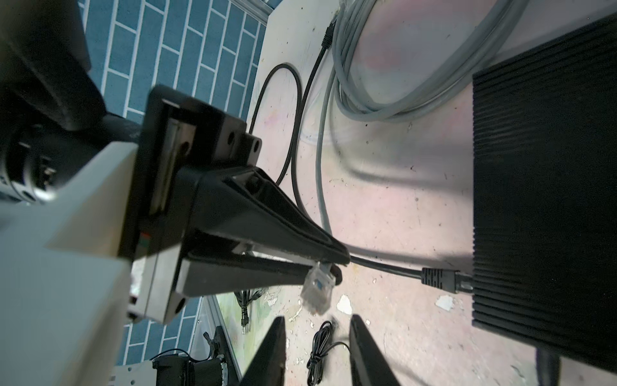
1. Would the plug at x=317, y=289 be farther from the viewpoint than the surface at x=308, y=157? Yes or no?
no
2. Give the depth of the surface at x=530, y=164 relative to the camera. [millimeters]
Maybe 108 mm.
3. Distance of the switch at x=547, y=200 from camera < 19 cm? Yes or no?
yes
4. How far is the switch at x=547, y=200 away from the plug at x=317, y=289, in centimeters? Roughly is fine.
It's about 11 cm.
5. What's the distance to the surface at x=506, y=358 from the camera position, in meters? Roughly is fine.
The depth is 0.12 m.
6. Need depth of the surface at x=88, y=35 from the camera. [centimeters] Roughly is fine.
I'd say 44 cm.
